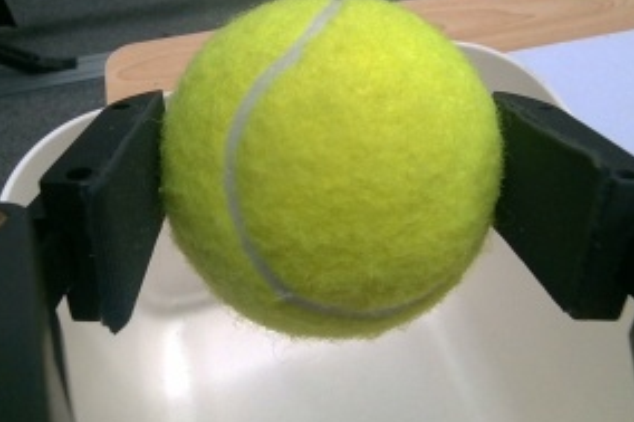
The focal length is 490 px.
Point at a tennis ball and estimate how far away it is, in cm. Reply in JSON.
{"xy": [331, 139], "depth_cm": 8.3}
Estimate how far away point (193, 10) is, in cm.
141.4
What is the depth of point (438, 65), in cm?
9.1
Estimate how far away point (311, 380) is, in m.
0.245
